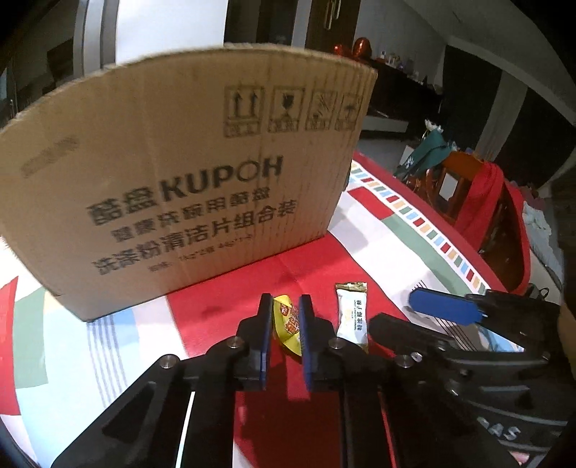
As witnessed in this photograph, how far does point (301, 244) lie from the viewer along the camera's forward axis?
7.54 inches

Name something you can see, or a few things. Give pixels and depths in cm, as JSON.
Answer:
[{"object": "yellow snack pouch", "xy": [288, 324], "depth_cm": 12.6}, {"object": "tall cardboard box", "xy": [187, 173], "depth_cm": 8.9}]

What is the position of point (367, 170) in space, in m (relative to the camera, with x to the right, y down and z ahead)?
(0.129, -0.116, 0.316)

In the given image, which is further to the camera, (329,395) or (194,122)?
(329,395)

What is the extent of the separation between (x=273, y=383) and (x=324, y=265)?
10.4 cm

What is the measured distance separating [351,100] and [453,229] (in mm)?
251

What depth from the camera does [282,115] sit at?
9.1 centimetres

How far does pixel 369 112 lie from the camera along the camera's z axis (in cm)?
229.0

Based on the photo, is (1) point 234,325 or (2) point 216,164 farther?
(1) point 234,325

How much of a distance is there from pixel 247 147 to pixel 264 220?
0.056m

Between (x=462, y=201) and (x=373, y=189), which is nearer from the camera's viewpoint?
(x=373, y=189)

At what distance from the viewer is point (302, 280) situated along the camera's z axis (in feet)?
0.564

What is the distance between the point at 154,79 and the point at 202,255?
10.7 centimetres

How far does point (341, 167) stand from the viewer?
5.56 inches

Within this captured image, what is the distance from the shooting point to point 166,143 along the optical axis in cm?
7.3

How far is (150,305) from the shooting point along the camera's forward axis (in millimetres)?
138

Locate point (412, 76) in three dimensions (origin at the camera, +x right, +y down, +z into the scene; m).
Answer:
(1.932, -2.558, 2.214)

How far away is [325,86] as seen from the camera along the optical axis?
0.288 feet
